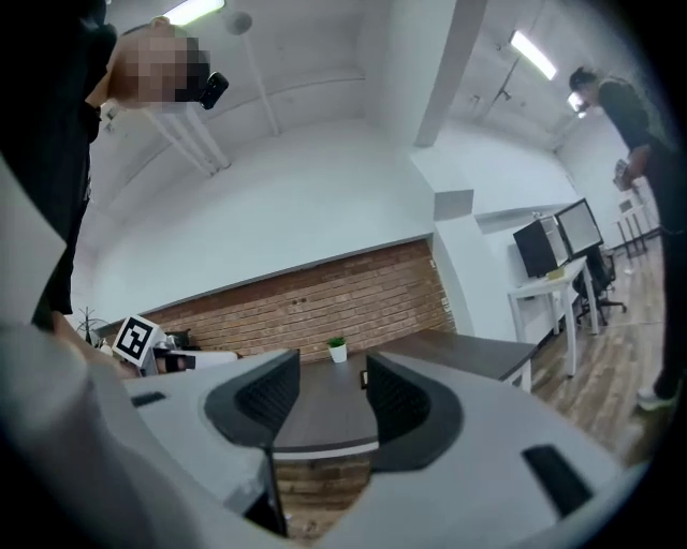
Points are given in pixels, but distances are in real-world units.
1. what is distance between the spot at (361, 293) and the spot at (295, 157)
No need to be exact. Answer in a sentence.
The distance separating the spot at (361, 293) and the spot at (295, 157) is roughly 1412 millimetres.
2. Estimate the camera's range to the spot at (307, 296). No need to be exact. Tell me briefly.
The spot at (307, 296) sits 1181 millimetres from the camera.
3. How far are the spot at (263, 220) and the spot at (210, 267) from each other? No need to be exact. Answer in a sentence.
The straight-line distance between the spot at (263, 220) and the spot at (210, 267) is 580 millimetres.
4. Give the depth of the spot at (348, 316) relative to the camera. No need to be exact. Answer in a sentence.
From where the picture was taken, the spot at (348, 316) is about 1130 millimetres away.
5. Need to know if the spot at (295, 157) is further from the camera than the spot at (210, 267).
Yep
